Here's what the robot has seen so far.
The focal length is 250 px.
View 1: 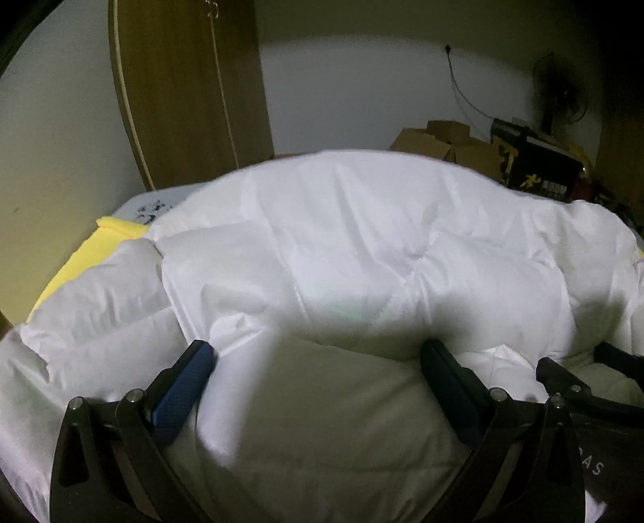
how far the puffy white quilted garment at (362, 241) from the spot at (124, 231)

36.6 centimeters

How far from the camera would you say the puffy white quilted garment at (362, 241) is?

12.6 centimeters

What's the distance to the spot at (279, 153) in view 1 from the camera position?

156.7 centimeters

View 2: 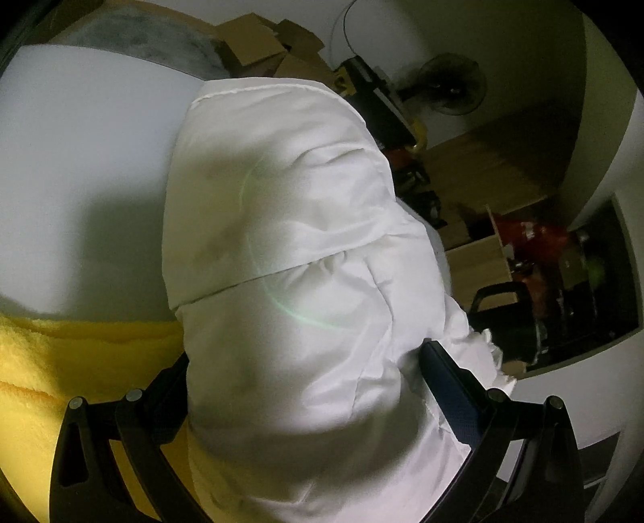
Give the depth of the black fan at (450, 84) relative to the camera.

94.2 centimeters

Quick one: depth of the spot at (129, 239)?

11.0 centimeters

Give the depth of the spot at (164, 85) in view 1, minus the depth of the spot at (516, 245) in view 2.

-87.1 centimeters

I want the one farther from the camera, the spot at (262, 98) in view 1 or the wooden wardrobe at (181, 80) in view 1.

the spot at (262, 98) in view 1

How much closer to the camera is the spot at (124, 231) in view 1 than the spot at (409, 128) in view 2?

89.1 centimeters

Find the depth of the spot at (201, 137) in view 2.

8.2 centimeters

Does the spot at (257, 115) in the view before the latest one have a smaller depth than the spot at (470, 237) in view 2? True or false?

true

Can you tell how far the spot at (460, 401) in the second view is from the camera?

6.6 centimeters

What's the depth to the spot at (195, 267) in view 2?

7.6 centimeters

